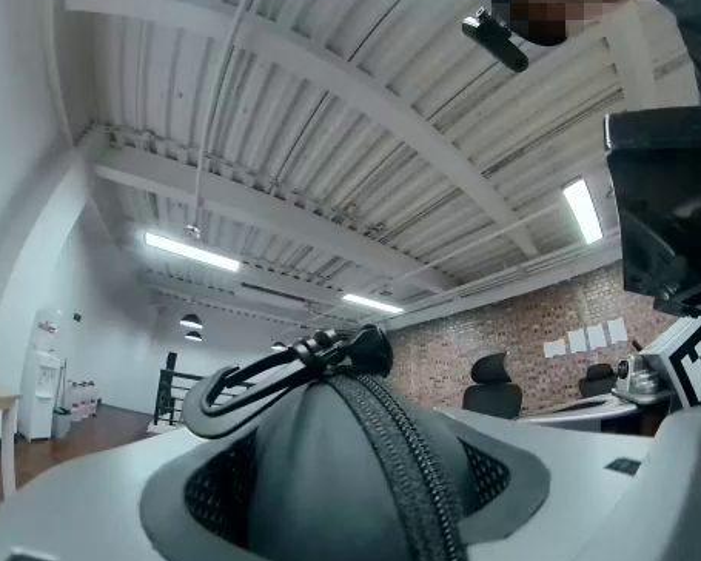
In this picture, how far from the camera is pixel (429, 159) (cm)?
Around 175.3 centimetres.
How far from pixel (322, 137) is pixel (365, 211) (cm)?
About 111.1 centimetres apart.
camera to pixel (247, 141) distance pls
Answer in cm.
194.7 centimetres from the camera.
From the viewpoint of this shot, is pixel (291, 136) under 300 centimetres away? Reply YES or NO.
YES
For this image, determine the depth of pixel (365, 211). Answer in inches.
Its depth is about 112.8 inches.
